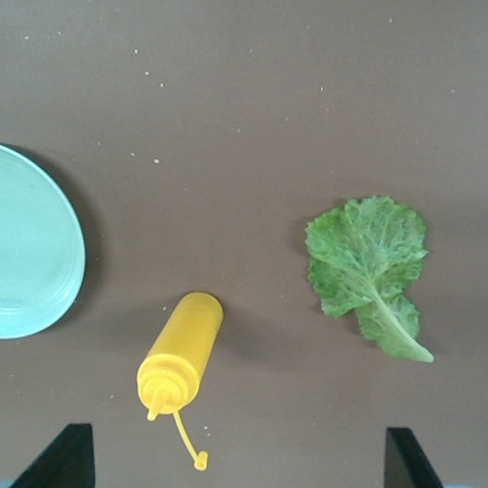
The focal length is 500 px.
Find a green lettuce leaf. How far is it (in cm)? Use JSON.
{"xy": [366, 249], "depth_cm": 45.8}
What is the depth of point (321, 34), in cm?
42.1
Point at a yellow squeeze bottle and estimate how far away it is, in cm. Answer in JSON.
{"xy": [172, 370], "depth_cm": 36.5}
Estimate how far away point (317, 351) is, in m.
0.52
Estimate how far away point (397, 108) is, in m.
0.44
